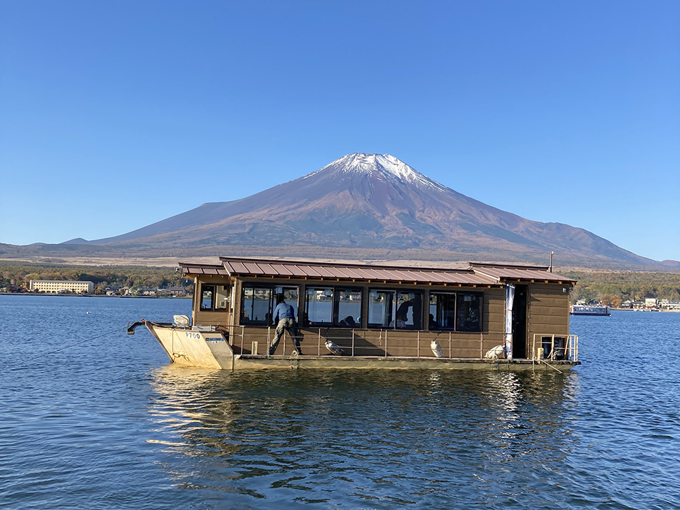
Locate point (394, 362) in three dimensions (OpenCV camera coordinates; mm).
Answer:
(1965, 3844, 21391)

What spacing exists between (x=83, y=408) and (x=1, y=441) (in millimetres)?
3310

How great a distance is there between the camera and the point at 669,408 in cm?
1859

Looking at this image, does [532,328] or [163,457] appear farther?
[532,328]

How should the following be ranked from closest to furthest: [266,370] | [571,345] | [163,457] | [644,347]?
[163,457] < [266,370] < [571,345] < [644,347]

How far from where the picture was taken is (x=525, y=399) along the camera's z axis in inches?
720

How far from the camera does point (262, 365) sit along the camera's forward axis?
2034 cm

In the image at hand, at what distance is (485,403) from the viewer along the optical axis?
17.2 meters

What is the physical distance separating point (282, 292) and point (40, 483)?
11.9 metres

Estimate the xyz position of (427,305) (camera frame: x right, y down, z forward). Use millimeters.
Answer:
(3214, 1863, 21922)

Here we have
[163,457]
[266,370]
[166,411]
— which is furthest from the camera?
[266,370]

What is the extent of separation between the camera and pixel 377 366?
2131 centimetres

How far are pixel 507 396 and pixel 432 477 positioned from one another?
8737 millimetres

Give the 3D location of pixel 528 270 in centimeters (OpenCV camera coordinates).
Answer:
(773, 66, 2450)

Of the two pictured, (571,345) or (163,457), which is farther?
(571,345)

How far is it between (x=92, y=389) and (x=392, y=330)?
10.1 meters

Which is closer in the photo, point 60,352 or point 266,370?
point 266,370

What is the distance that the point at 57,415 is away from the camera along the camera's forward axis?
1427 cm

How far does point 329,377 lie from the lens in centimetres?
2006

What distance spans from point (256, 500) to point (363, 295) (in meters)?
12.7

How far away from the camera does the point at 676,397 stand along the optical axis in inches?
826

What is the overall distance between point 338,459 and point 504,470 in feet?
10.2

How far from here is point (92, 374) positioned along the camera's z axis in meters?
21.3
